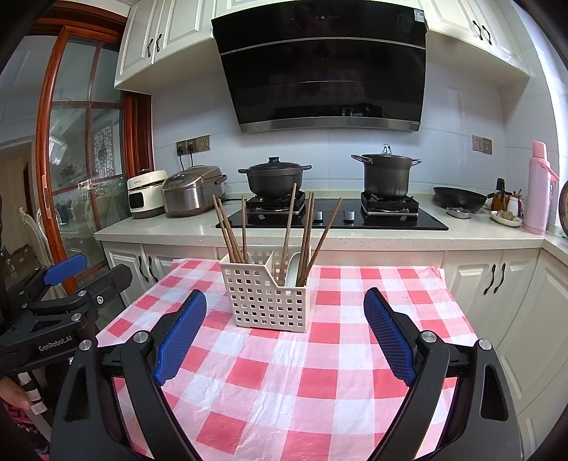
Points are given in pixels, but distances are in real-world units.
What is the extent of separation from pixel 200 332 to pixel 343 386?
0.290m

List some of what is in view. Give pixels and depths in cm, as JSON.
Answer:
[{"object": "red-and-white checked tablecloth", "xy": [284, 382], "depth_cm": 27.9}, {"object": "white perforated utensil holder", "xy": [266, 299], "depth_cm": 36.6}, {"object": "white spoon", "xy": [292, 271], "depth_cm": 40.6}]

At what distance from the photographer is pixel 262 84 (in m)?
0.817

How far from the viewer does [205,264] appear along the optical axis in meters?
0.690

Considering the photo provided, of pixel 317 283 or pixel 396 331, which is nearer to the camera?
pixel 396 331

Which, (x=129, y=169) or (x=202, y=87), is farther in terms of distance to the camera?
(x=129, y=169)

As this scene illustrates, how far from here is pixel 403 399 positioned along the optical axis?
0.215 meters

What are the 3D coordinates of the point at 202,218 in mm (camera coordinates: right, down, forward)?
(-354, -68, 887)

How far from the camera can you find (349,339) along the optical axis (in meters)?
0.356

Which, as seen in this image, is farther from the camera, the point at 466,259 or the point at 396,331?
the point at 466,259

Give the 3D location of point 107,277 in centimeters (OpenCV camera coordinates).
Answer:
(-12.3, 2.9, 11.3)

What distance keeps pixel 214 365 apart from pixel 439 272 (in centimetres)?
63.4

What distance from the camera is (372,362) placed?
29.6 centimetres

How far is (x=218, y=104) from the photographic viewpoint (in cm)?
108.0

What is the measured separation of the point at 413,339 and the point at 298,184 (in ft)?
2.717

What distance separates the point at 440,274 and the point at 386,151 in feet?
1.592

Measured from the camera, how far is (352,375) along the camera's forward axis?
27.9cm

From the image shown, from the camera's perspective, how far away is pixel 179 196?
2.918 ft
